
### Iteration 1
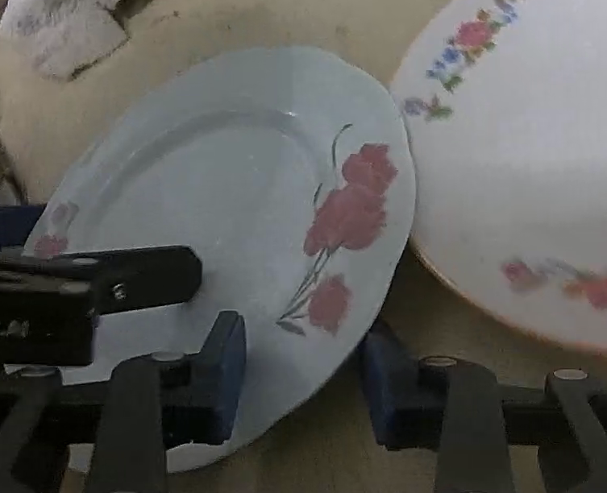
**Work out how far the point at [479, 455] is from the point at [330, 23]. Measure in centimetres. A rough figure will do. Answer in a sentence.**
That's roughly 24cm.


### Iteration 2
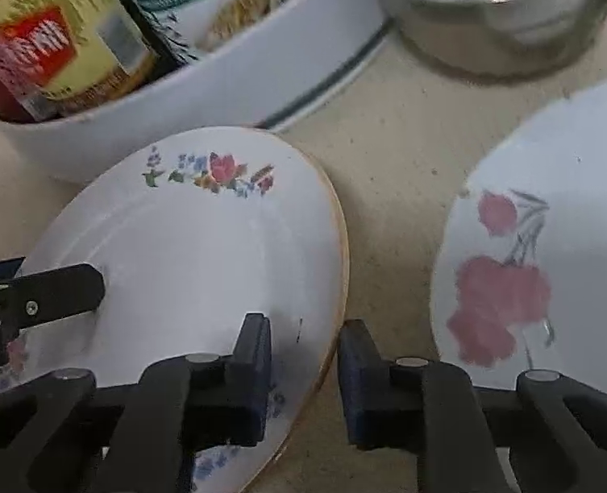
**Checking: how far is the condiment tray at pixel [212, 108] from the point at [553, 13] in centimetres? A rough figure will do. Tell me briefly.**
Approximately 15cm.

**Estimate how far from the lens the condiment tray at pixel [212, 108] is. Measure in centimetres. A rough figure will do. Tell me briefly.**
Maybe 26cm.

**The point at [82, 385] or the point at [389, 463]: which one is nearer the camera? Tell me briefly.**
the point at [82, 385]


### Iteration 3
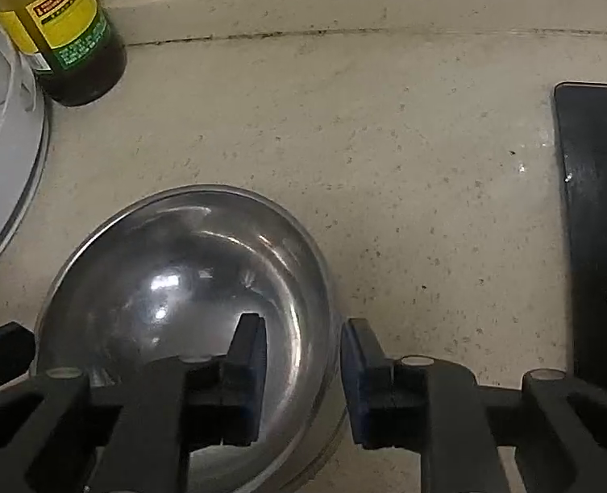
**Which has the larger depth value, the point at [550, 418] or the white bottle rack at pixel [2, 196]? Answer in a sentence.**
The white bottle rack at pixel [2, 196] is farther.

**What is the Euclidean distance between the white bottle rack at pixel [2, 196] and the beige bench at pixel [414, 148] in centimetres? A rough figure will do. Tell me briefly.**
About 26cm.

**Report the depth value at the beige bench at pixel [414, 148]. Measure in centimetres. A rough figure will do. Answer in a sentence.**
The camera is 35cm from the beige bench at pixel [414, 148].


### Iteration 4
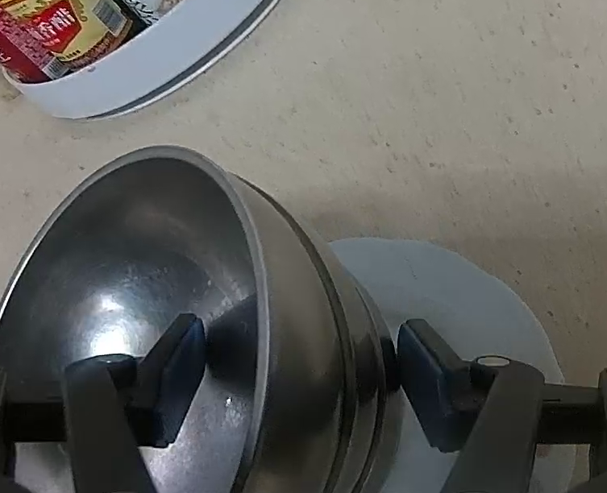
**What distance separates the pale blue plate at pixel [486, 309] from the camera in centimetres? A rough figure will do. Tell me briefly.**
21cm or so.

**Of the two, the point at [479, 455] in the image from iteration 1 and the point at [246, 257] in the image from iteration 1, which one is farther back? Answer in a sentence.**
The point at [246, 257] in the image from iteration 1 lies farther out.

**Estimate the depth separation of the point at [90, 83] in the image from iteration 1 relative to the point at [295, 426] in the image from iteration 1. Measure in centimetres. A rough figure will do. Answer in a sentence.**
The point at [90, 83] in the image from iteration 1 is 19cm farther back.

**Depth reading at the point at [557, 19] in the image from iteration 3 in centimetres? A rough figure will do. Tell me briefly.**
Approximately 37cm.

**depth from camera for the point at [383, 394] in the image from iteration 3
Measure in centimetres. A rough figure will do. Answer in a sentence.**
The depth is 9cm.

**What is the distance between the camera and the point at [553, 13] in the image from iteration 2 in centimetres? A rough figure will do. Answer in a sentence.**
It's about 19cm away.

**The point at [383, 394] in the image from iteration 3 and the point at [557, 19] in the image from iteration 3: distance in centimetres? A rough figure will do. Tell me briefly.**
37cm or so.

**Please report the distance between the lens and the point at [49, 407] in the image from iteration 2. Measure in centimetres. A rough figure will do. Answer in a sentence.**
The point at [49, 407] in the image from iteration 2 sits about 8cm away.

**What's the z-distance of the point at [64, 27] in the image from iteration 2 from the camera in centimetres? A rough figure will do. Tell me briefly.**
23cm or so.

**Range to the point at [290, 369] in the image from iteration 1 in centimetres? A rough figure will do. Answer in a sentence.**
The point at [290, 369] in the image from iteration 1 sits about 14cm away.

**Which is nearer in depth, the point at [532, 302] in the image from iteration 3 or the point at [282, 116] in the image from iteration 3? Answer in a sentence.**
The point at [532, 302] in the image from iteration 3 is in front.

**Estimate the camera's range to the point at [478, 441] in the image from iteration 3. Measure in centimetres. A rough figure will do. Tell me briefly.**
Approximately 7cm.

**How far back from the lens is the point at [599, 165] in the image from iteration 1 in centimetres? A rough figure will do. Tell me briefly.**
Around 16cm.

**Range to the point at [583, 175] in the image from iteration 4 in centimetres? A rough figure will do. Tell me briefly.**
Roughly 25cm from the viewpoint.

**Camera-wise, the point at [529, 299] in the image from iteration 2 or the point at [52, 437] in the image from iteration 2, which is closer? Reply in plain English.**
The point at [52, 437] in the image from iteration 2, it seems.

